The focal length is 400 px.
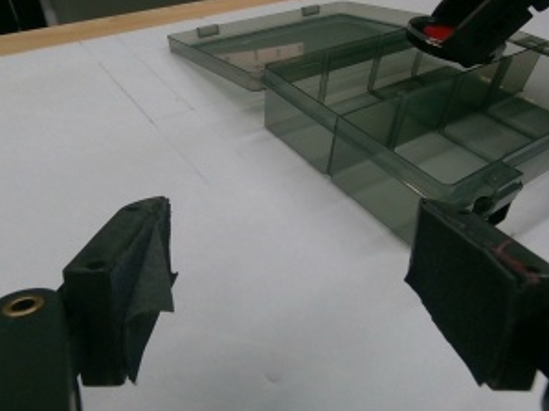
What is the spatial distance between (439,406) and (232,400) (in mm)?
71

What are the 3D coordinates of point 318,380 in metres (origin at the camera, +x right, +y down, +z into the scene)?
(0.015, 0.062, 0.142)

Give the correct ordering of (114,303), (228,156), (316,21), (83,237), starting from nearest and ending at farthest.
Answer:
(114,303) < (83,237) < (228,156) < (316,21)

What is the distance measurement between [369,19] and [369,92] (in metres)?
0.166

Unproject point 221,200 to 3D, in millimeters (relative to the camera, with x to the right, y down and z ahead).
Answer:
(-28, -2, 207)

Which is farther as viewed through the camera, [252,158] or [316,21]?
[316,21]

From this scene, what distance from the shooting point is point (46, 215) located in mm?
189

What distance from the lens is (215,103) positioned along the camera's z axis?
0.278 meters

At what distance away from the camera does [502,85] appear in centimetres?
28.3

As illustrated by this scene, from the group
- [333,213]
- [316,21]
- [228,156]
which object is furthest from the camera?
[316,21]

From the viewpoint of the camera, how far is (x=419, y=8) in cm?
47.0

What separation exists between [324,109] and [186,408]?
0.147 metres

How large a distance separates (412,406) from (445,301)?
0.072 metres

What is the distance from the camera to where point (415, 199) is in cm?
17.6

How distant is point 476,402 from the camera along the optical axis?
0.141m

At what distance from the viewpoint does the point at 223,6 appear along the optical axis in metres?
0.459

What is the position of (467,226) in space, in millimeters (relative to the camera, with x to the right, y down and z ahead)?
(39, 4, 84)

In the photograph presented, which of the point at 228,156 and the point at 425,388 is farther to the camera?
the point at 228,156

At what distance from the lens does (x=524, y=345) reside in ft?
0.229

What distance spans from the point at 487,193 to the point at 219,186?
128mm

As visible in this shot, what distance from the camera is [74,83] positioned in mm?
287

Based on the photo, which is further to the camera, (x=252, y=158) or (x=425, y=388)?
(x=252, y=158)

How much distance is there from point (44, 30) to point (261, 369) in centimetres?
42.2
